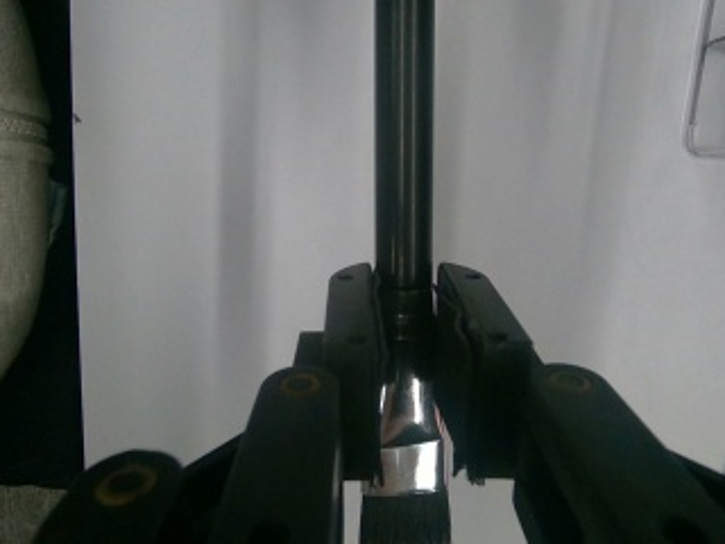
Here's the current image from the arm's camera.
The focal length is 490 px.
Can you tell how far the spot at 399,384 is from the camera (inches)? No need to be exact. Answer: 3
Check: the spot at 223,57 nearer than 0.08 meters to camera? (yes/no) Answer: No.
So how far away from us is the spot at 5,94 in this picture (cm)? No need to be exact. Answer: 22
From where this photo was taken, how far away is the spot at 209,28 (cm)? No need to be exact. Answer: 19
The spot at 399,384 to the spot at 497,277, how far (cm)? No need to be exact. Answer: 14
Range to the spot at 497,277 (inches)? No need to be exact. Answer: 8
